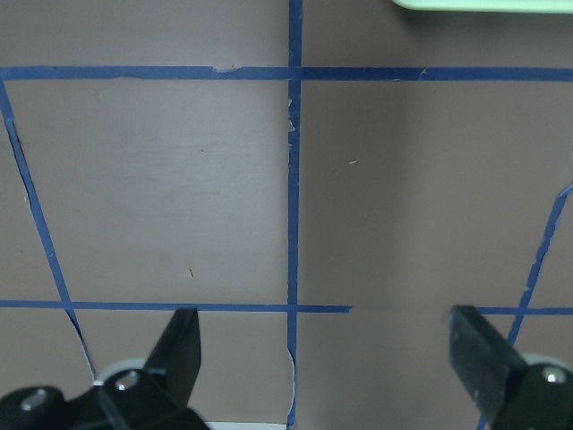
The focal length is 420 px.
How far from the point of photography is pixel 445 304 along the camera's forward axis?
1.416 ft

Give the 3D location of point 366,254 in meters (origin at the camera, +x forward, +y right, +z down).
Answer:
(0.404, 0.070, 0.040)

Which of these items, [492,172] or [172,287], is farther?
[172,287]

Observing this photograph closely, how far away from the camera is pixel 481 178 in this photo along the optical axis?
0.365 metres

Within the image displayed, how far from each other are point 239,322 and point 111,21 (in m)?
0.304

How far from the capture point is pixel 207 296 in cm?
43.0

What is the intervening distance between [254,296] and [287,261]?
5.6 centimetres

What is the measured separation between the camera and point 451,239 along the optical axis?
0.394 m

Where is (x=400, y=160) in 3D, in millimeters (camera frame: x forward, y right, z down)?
(358, 91, -45)

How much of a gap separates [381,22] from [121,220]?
0.280m

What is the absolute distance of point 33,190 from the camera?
0.375 meters

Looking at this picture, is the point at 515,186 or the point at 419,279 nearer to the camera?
the point at 515,186

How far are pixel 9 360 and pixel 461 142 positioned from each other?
0.539 meters

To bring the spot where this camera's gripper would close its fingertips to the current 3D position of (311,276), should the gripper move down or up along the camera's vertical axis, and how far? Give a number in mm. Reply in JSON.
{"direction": "down", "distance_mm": 24}

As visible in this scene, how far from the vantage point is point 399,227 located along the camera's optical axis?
1.274ft

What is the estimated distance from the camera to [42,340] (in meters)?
0.466

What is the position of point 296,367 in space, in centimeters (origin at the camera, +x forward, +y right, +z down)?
(47.9, 0.3, 17.6)

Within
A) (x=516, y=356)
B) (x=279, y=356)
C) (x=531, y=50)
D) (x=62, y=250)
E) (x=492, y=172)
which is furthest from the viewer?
(x=279, y=356)

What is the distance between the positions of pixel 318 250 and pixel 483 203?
0.511ft

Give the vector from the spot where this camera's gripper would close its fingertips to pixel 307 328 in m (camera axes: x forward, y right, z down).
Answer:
(0.291, 0.003, 0.085)

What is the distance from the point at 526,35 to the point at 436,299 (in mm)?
252

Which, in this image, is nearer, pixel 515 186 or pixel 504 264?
pixel 515 186

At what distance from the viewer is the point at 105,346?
0.468 meters

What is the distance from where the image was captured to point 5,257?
41.1 centimetres

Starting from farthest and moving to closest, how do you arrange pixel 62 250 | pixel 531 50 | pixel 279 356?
1. pixel 279 356
2. pixel 62 250
3. pixel 531 50

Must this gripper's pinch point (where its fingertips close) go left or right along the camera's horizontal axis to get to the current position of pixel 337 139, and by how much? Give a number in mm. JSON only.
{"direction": "right", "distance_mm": 25}

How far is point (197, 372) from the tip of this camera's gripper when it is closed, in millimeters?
50
